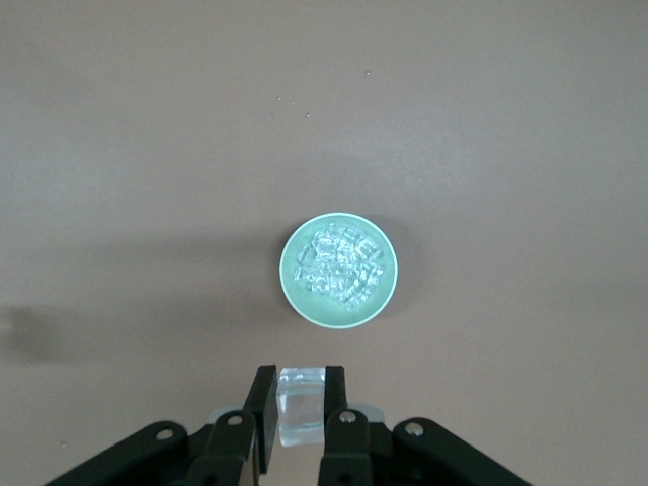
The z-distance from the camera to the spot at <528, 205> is 48.3 cm.
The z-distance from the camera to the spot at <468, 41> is 46.1 cm.
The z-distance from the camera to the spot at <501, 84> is 46.6 cm.
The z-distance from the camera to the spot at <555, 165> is 47.6 cm.
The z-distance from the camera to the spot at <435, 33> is 46.1 cm.
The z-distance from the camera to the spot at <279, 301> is 51.0 cm.
